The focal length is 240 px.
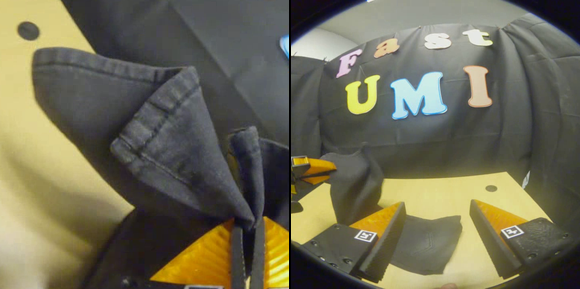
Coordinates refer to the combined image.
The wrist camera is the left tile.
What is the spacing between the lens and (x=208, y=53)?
0.473 m

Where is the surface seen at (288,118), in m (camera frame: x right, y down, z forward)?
(0.353, -0.070, 0.505)

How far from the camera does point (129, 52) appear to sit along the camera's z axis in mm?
525

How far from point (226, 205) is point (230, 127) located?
0.489 m

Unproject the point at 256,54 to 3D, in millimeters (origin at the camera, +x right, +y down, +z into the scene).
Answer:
(231, -226, 439)

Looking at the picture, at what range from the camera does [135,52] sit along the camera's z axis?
520 millimetres

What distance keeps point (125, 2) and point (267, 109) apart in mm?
450

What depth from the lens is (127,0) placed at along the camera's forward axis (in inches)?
17.77

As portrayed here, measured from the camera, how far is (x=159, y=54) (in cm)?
50.6

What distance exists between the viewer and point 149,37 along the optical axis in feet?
1.609

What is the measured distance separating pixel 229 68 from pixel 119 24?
0.286 meters

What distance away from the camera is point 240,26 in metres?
0.416

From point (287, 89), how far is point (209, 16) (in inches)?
10.54

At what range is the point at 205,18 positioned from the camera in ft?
1.412
